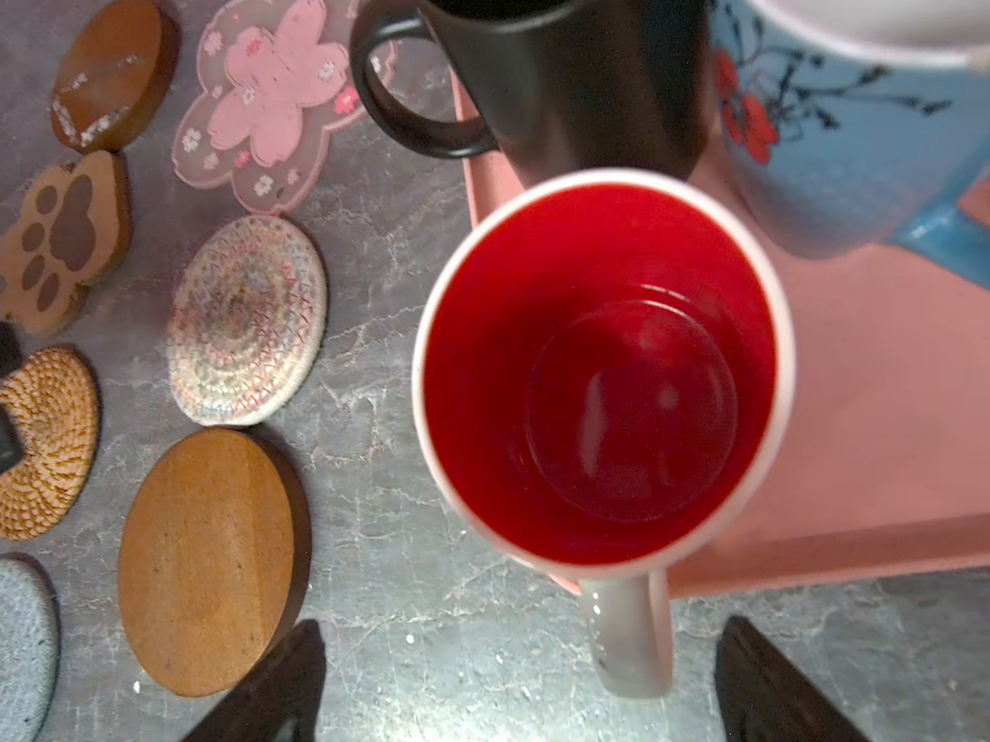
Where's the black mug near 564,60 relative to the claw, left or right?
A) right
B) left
A)
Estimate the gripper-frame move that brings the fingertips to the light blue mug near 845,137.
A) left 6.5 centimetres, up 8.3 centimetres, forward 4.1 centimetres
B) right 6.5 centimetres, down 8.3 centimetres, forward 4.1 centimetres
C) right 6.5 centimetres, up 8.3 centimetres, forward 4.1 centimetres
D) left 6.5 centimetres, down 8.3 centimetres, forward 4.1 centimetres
C)
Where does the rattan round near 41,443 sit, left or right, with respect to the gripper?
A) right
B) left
B)
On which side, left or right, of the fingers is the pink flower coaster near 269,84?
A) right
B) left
B)
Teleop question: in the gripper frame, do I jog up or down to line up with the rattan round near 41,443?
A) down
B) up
A)
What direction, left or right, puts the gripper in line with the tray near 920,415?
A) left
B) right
B)
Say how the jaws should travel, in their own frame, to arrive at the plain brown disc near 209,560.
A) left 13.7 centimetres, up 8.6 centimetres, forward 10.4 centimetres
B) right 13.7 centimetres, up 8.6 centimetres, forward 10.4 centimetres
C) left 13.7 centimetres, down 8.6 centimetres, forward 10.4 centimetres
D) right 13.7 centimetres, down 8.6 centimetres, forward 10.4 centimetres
C)
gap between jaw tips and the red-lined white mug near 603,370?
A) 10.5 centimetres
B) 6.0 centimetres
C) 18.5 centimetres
A)
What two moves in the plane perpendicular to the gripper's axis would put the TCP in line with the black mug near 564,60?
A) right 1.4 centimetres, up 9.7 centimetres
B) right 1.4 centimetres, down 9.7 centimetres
A)
